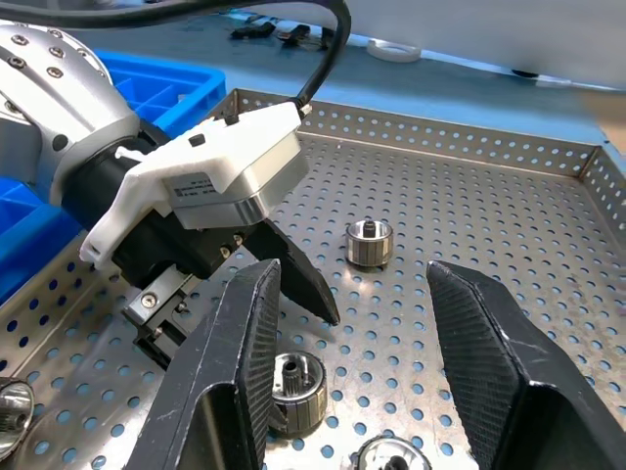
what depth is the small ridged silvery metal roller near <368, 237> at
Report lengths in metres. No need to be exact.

Roughly 0.29 m

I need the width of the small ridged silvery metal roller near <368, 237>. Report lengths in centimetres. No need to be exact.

Roughly 3 cm

